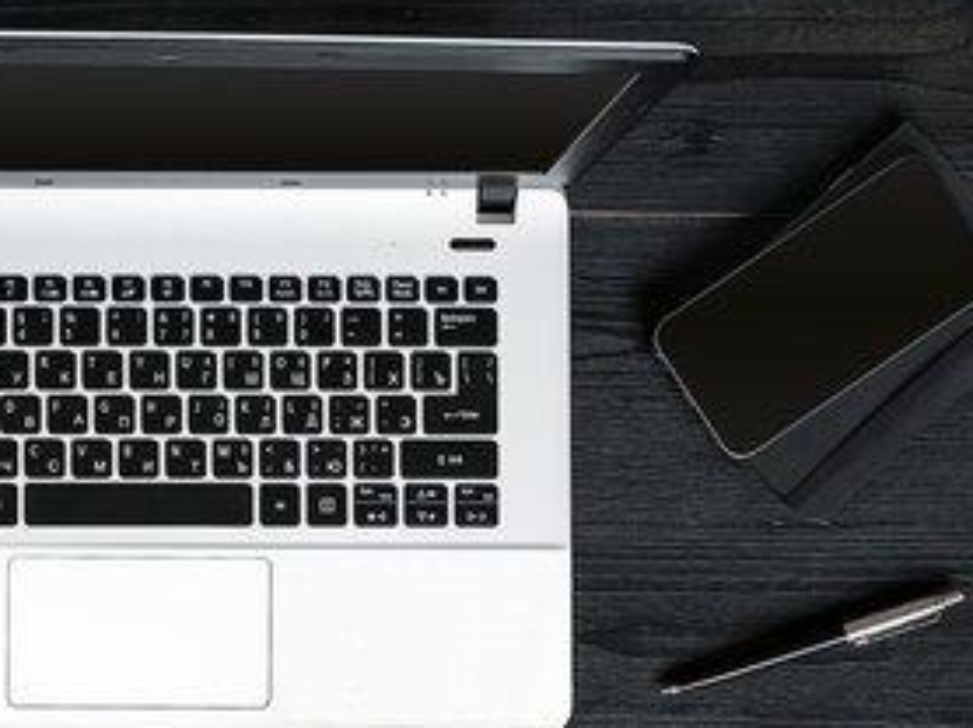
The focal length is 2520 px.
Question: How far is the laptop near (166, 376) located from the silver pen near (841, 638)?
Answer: 29.8 cm

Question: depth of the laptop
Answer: 101.6 cm

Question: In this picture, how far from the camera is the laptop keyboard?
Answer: 101.5 cm

